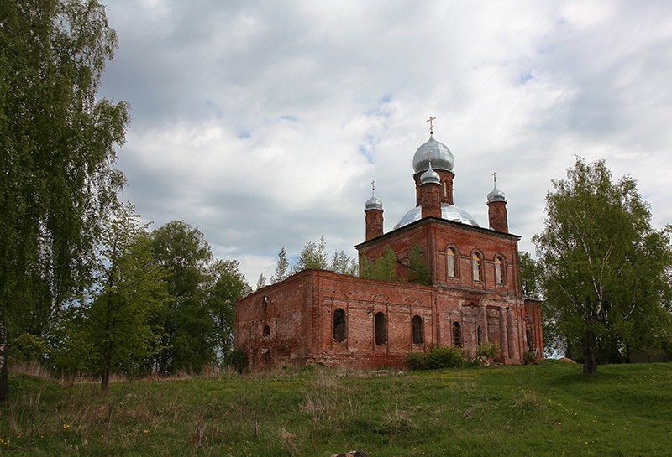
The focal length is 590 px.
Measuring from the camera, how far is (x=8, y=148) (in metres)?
11.6

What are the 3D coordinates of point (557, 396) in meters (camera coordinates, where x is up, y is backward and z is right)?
(-4.67, -16.42, 6.16)

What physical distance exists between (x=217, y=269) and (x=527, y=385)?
25989 millimetres

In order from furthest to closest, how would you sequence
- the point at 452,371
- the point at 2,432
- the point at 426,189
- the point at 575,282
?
1. the point at 426,189
2. the point at 452,371
3. the point at 575,282
4. the point at 2,432

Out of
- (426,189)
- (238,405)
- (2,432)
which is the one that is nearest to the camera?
(2,432)

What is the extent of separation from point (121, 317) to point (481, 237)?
2390 cm

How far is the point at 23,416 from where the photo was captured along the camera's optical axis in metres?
12.4

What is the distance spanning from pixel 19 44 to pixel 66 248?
14.9ft

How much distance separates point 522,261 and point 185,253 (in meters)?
21.9

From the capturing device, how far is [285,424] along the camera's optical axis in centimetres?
1262

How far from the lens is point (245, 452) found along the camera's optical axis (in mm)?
10797

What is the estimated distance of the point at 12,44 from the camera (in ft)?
41.0

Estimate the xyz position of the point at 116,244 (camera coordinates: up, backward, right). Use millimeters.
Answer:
(-439, -16234, -6041)

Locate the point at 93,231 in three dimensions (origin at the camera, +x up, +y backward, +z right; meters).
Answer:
(-0.08, -14.34, -5.89)

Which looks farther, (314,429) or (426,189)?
(426,189)

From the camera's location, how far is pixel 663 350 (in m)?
29.3

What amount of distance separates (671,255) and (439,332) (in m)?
12.8

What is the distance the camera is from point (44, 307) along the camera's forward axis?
13.7 metres

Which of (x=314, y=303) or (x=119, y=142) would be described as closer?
(x=119, y=142)

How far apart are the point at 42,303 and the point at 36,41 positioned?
19.9ft

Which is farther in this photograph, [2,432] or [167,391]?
[167,391]

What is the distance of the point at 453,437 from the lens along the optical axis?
1162cm

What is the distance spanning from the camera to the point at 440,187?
118 ft
